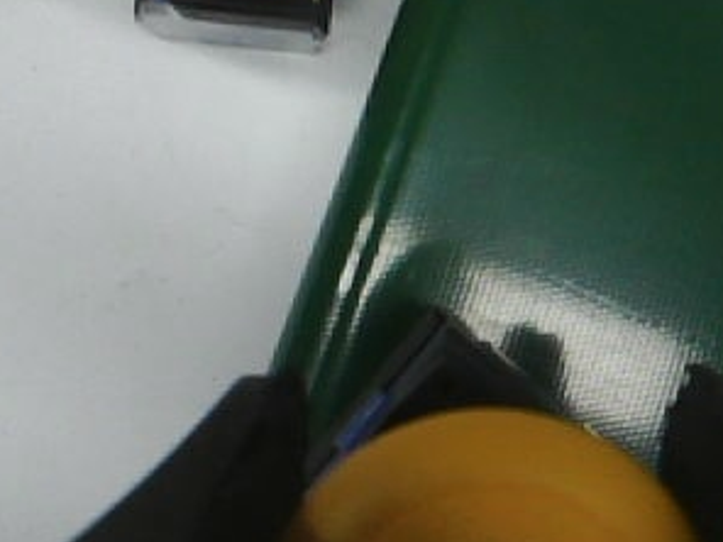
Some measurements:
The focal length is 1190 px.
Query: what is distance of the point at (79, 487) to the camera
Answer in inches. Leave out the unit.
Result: 9.8
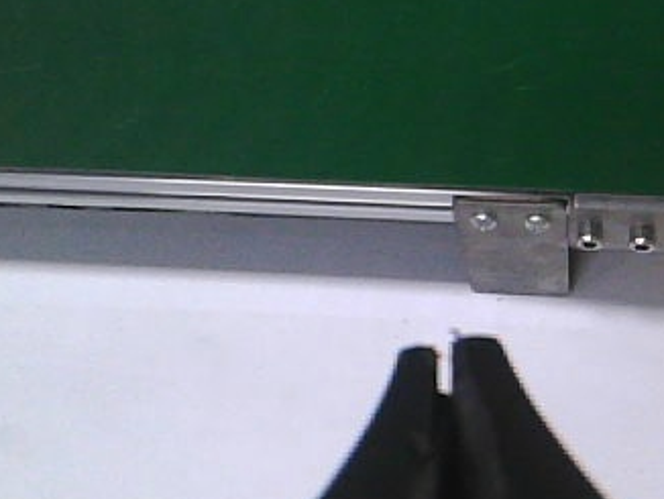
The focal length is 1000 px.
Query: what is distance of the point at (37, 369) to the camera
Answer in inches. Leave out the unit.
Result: 14.5
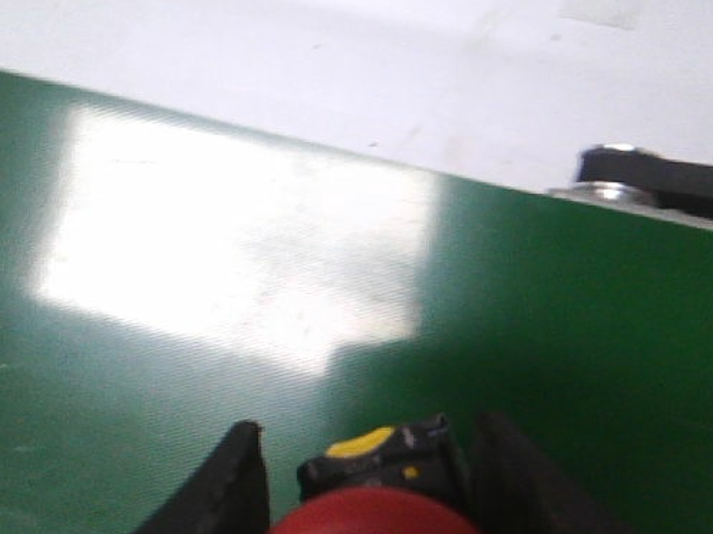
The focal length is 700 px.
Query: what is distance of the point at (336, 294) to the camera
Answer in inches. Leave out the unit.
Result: 7.6
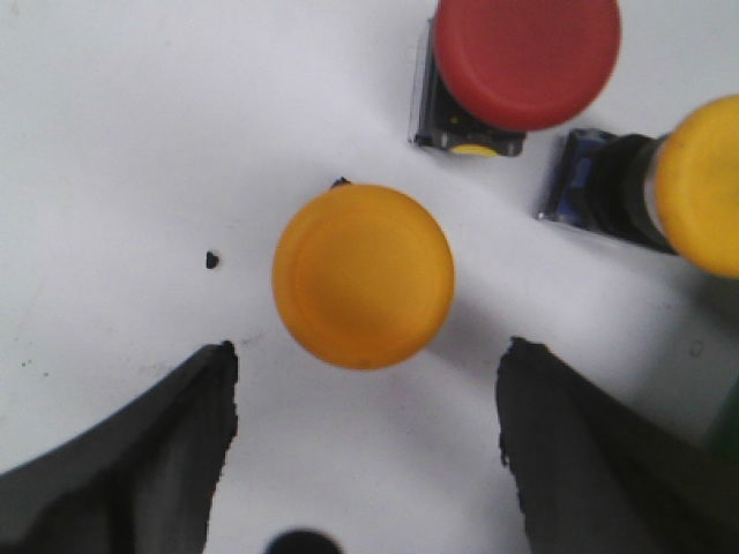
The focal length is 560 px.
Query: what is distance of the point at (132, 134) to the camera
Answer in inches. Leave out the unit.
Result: 7.3
